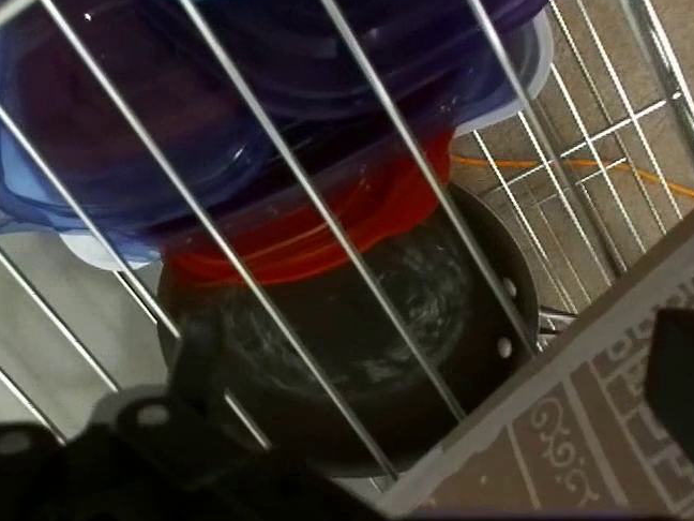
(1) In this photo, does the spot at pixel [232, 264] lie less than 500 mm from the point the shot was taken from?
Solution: Yes
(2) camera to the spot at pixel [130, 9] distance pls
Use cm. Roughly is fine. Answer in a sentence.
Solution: The spot at pixel [130, 9] is at a depth of 38 cm.
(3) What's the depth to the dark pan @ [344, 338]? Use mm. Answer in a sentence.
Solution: From the lens, the dark pan @ [344, 338] is about 609 mm away.
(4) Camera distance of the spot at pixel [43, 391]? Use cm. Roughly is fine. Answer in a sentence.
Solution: From the lens, the spot at pixel [43, 391] is about 62 cm away.
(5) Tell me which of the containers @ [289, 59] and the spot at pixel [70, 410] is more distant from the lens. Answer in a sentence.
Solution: Ranking the containers @ [289, 59] and the spot at pixel [70, 410] by depth, the farther comes out as the spot at pixel [70, 410].
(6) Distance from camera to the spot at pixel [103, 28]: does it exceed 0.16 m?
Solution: Yes
